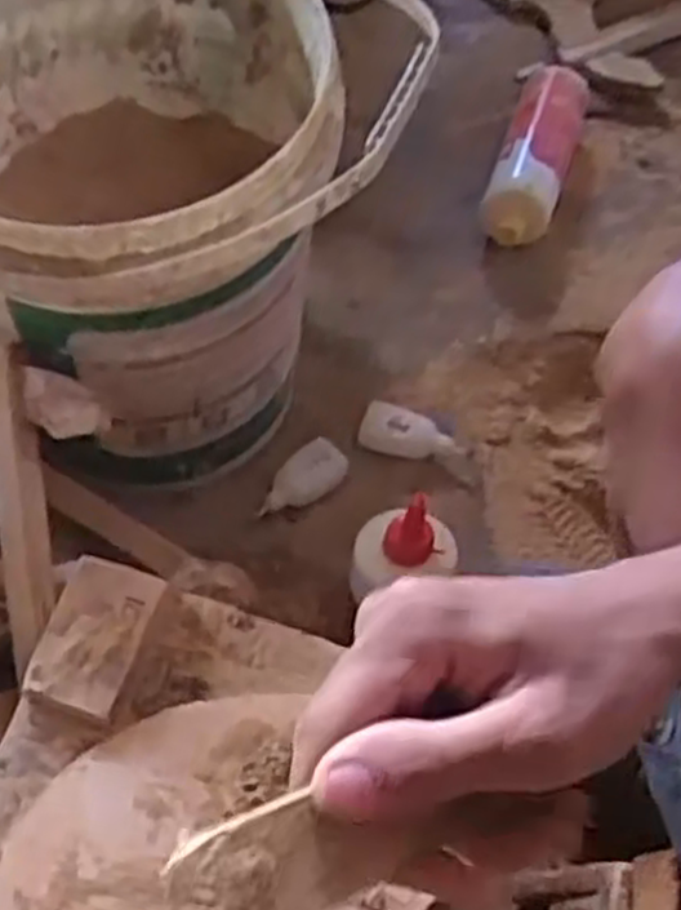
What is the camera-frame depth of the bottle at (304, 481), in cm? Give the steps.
Edge pixels: (262, 516), (342, 449)
True size parallel to the image plane ≈ 8.9 cm
Size in the image = √((342 - 262)² + (516 - 449)²) = 104 px
Focal length ≈ 1030 px
Depth = focal length · true size / size in the image = 1030 · 8.9 / 104 = 88.1 cm
